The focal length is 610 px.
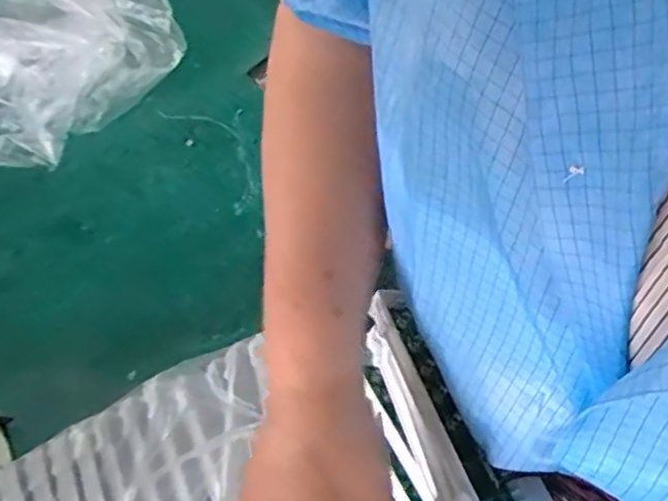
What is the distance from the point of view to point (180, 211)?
2.012 ft

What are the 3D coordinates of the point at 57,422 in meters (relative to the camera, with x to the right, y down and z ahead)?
(-0.186, 0.120, 0.503)

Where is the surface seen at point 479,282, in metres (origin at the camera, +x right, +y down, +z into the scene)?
(0.057, 0.012, 0.234)

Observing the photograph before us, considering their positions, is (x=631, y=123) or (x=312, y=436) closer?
(x=631, y=123)

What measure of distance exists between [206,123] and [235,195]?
99 millimetres

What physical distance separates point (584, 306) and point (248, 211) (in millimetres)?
445

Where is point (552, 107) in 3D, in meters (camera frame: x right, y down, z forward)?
(0.059, -0.039, 0.155)

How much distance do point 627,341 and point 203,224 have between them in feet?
1.585

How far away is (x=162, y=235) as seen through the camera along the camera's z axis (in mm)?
603

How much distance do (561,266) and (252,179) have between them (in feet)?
1.499

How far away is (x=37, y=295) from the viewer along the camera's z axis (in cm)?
58.8

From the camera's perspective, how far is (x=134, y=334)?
0.550 metres

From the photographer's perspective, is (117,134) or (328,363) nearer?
(328,363)

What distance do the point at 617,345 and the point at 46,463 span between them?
15.91 inches

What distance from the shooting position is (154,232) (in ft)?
1.994

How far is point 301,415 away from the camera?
25.6 centimetres

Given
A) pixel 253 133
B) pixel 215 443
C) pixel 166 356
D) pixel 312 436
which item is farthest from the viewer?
pixel 253 133

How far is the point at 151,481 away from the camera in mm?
395

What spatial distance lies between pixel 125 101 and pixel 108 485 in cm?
39.2

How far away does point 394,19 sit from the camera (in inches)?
8.99

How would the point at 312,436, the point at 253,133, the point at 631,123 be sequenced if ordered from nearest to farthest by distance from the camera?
the point at 631,123
the point at 312,436
the point at 253,133

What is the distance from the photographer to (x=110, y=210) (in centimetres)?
62.9

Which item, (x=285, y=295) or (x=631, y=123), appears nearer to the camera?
(x=631, y=123)
